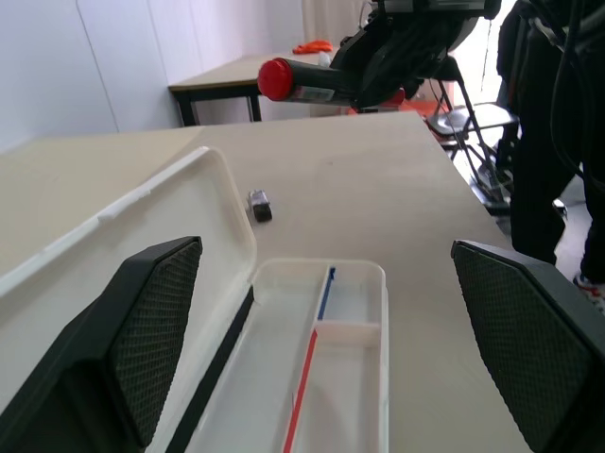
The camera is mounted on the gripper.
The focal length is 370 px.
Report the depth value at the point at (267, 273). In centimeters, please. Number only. 26.6
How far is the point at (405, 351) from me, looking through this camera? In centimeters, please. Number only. 20.3
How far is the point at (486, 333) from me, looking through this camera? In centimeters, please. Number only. 8.5
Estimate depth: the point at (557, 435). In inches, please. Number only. 2.5
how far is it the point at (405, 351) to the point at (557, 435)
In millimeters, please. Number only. 144
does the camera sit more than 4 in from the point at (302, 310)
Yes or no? Yes.
